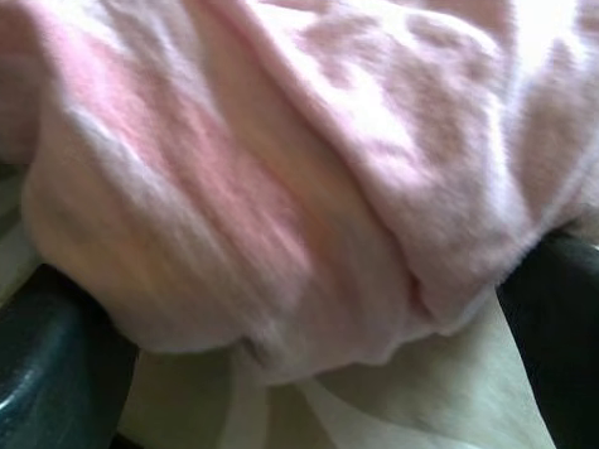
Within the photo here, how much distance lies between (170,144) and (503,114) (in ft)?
0.159

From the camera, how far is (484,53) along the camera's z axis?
0.075 m

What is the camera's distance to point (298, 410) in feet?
0.400

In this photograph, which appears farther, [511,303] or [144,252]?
[511,303]

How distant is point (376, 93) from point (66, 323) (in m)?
0.053

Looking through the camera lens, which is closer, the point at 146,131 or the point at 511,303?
the point at 146,131

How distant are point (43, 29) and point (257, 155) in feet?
0.106

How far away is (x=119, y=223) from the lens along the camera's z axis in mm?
64

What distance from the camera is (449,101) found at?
0.072 meters

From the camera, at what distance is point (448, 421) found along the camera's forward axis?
0.411 feet

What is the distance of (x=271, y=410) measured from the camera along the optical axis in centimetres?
12.2

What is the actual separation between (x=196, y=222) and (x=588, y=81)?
62mm

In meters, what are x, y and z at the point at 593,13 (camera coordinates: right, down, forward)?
(0.049, -0.035, 0.083)

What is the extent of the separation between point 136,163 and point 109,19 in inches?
0.96

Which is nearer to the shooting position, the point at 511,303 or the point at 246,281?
the point at 246,281

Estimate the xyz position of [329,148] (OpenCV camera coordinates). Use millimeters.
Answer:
(4, -10, 67)

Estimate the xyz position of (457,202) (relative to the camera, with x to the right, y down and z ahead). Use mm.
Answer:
(22, -3, 71)

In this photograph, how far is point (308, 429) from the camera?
0.123 meters

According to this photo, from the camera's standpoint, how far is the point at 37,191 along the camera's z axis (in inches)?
2.60

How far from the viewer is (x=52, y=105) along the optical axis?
63 millimetres
